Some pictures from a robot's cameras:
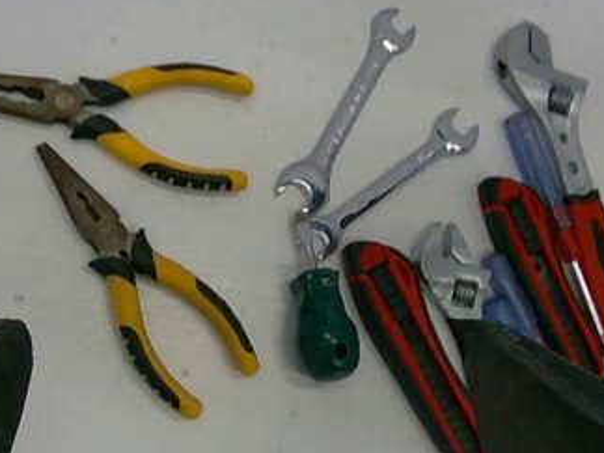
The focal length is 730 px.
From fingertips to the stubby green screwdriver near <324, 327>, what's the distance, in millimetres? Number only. 237
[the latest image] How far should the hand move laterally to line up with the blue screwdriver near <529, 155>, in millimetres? 172 right
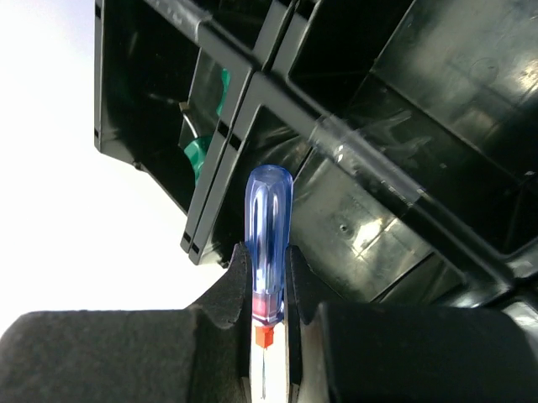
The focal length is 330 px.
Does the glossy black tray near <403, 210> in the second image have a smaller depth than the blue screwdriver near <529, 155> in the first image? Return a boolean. True
